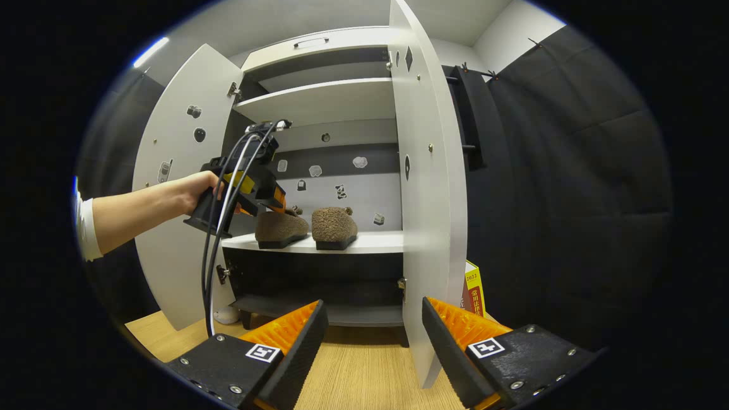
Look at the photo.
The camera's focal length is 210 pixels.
Are the camera and the shoe cabinet near [319, 101] more than 0.9 m apart? (yes/no)
Don't guess: give "unknown" if it isn't shown.

no

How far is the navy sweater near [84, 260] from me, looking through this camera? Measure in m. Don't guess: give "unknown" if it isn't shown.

unknown

